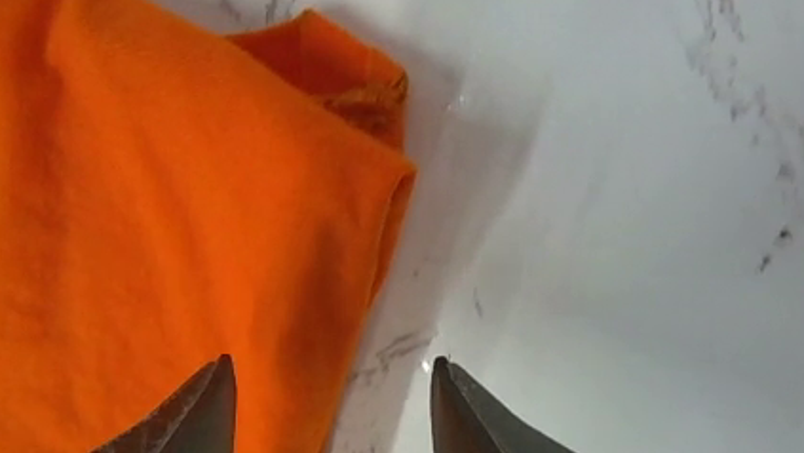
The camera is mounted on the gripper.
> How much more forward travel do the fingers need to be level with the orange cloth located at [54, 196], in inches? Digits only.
2.5
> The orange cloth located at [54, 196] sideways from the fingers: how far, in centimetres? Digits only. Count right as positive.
-7.3
